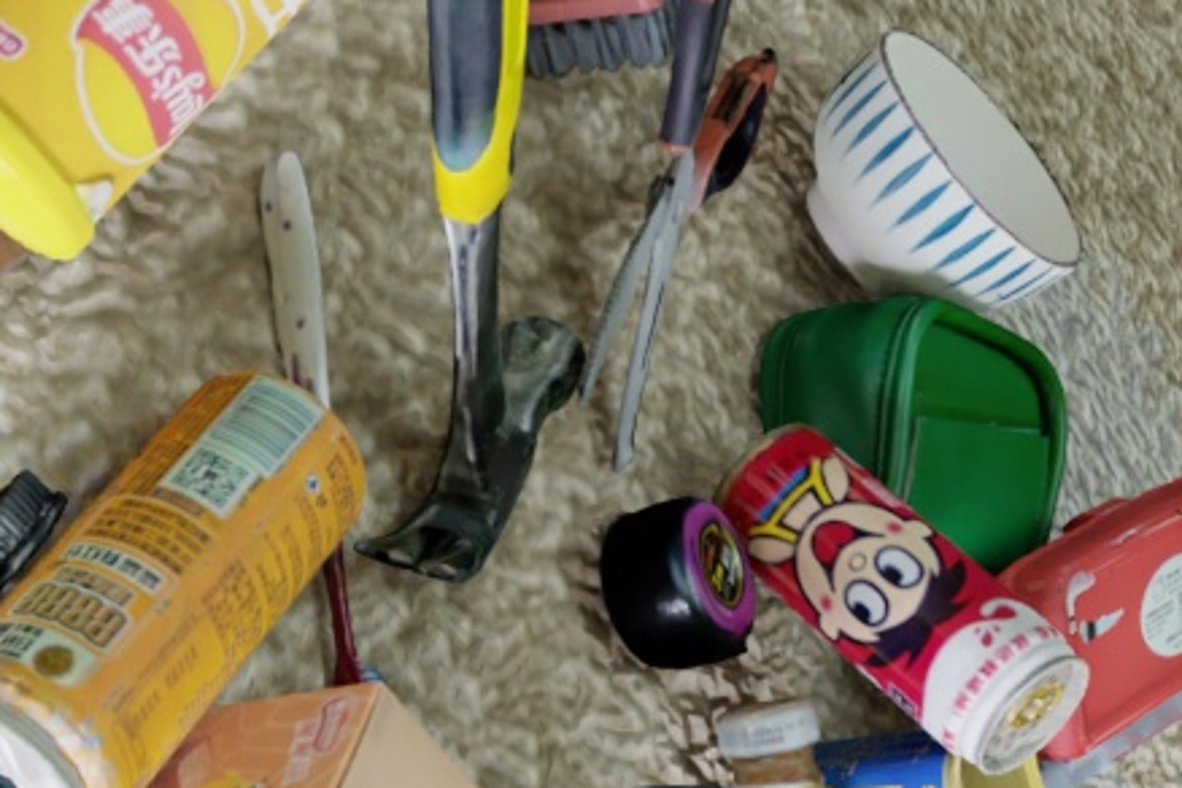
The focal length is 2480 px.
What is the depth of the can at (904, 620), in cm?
84.4
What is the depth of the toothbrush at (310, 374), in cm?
73.7
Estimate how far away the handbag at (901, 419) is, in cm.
94.8
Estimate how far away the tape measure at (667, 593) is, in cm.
83.5
